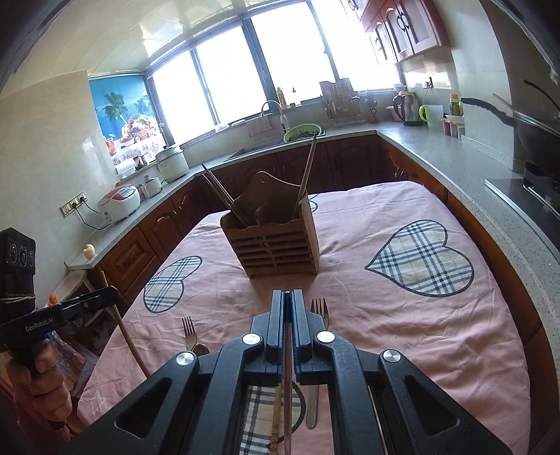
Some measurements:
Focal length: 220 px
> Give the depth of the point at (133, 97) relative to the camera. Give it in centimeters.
The camera is 151 centimeters from the point at (133, 97).
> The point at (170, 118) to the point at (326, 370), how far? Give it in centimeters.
279 centimeters or so.
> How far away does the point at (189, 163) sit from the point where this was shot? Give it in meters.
2.15 meters.
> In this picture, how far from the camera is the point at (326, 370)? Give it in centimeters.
Around 6 centimeters.
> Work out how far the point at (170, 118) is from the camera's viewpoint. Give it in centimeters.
Its depth is about 200 centimeters.
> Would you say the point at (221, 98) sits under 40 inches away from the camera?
nope
